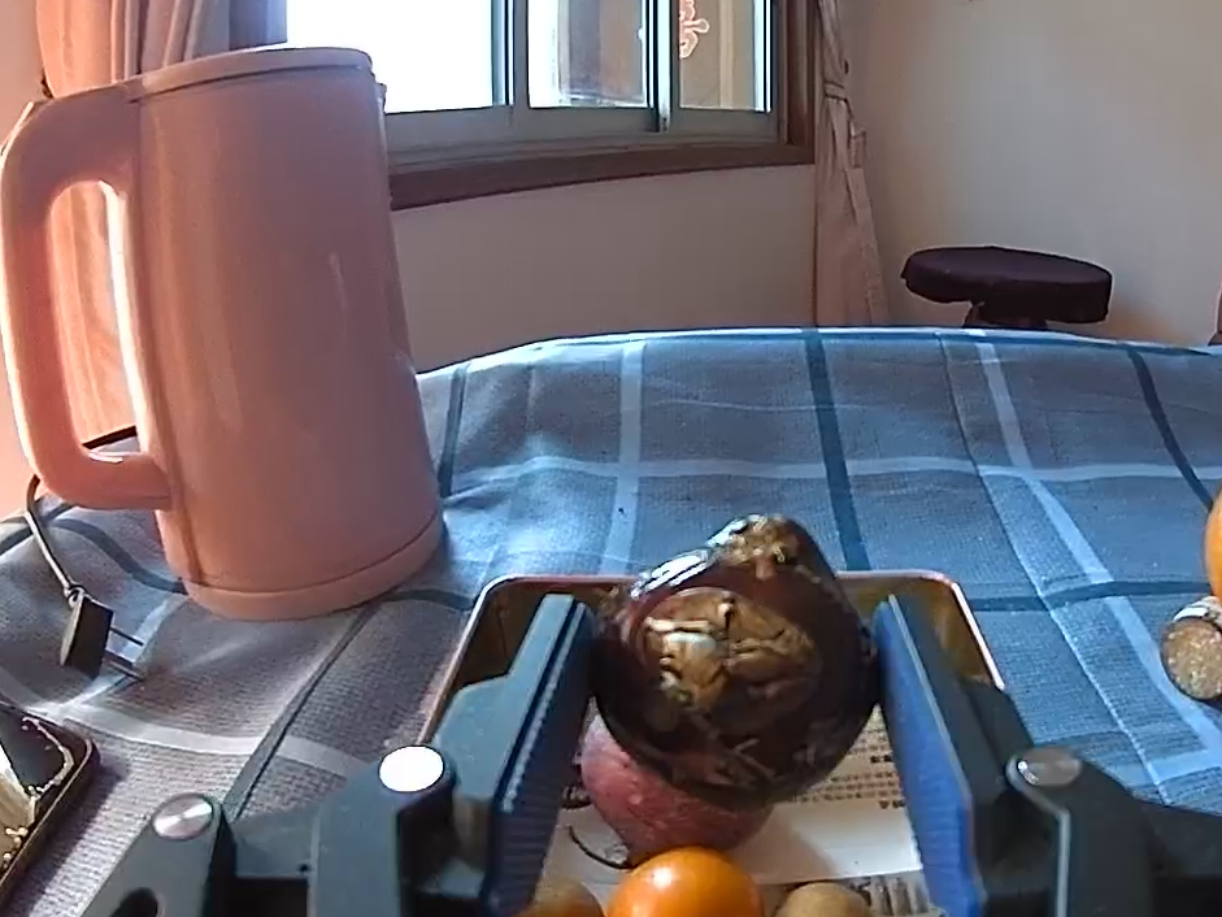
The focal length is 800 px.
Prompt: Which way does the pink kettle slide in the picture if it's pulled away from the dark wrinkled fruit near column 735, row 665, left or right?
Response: Left

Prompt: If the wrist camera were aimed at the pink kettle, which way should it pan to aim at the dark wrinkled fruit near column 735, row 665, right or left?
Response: Right

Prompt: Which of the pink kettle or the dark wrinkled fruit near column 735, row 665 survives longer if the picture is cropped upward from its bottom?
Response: The pink kettle

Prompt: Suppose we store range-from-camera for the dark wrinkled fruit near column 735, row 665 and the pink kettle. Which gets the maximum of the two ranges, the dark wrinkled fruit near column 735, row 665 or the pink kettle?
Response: The pink kettle

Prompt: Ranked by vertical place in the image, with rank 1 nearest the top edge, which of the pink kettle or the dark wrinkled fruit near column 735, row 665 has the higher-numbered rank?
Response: The dark wrinkled fruit

